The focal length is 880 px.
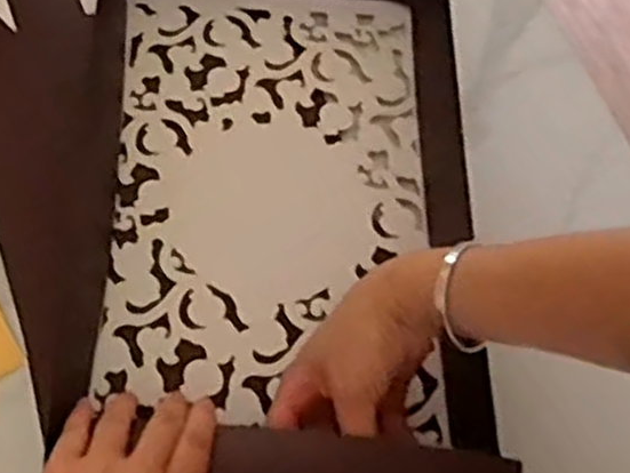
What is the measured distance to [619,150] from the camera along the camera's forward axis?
68.8 centimetres

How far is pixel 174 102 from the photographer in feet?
2.16

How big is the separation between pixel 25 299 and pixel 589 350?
346 millimetres

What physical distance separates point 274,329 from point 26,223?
188 millimetres

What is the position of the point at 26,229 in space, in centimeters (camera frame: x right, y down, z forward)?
(-20.2, -0.4, 60.5)

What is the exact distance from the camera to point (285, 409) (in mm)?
533

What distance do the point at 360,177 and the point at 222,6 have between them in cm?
18.3

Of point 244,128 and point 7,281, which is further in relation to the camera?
point 244,128

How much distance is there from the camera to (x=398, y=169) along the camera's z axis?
659 millimetres

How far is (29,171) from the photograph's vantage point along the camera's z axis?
2.037 feet

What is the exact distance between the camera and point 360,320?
536 mm

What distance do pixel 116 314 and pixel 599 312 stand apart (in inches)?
11.73

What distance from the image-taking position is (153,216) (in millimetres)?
621

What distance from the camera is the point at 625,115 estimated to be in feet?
5.26

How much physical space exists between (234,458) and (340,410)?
66 mm

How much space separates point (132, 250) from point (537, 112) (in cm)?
31.1

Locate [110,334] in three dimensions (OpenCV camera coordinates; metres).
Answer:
(-0.136, 0.065, 0.586)

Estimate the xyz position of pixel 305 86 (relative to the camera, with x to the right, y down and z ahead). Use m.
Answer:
(-0.007, -0.115, 0.678)

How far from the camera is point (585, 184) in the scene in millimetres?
666

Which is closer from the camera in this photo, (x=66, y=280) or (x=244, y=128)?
(x=66, y=280)
